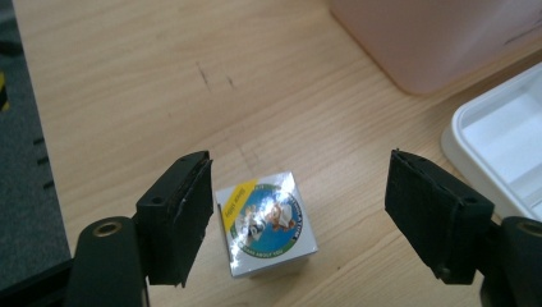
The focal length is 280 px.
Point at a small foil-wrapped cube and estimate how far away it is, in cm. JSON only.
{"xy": [267, 223], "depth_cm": 14.3}
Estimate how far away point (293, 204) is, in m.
0.147
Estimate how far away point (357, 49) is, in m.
0.271
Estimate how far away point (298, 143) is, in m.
0.234
